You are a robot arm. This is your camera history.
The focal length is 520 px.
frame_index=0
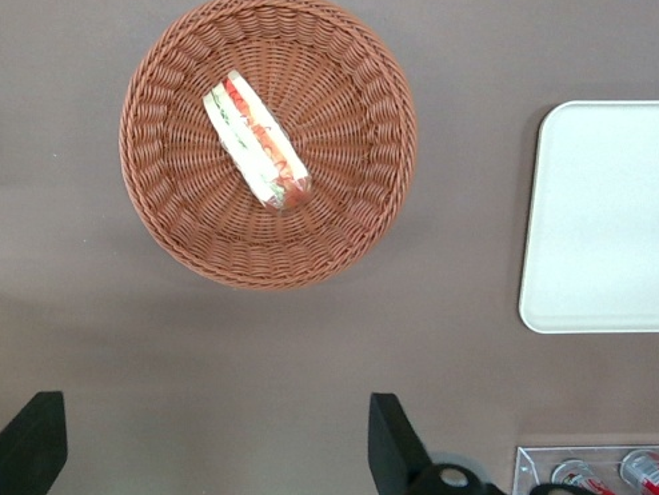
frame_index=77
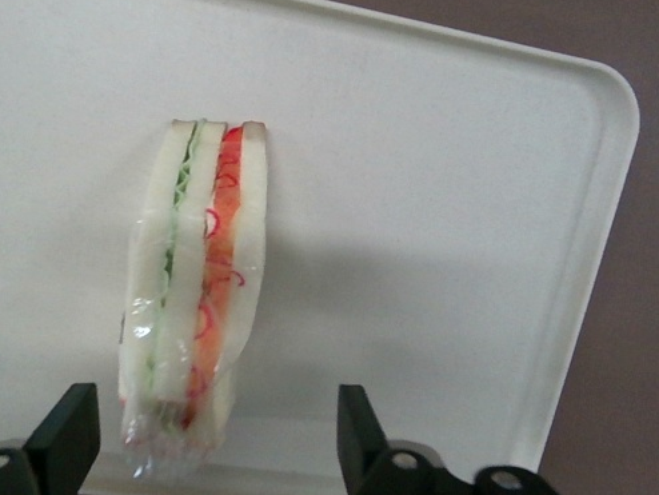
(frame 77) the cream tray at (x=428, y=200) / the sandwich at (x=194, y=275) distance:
5.5 inches
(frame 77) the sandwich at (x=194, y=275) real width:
1.9 inches
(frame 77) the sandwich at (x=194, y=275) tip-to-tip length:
5.8 inches
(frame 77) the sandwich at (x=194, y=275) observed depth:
7.4 inches
